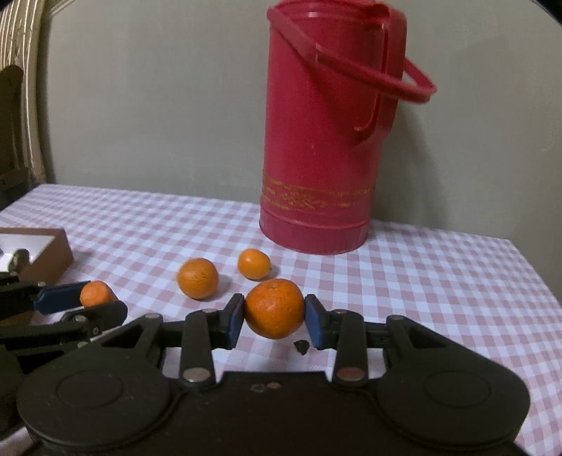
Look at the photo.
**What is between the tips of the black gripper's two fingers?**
A round orange fruit is between the gripper's fingertips.

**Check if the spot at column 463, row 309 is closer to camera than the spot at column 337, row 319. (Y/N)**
N

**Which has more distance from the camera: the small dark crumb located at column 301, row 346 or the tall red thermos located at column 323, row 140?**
The tall red thermos

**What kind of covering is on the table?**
The table has a pale checked cloth on it.

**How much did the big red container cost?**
Can't tell from the photo.

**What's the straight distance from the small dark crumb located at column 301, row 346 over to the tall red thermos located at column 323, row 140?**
Approx. 7.5 inches

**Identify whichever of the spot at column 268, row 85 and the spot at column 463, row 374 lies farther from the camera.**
The spot at column 268, row 85

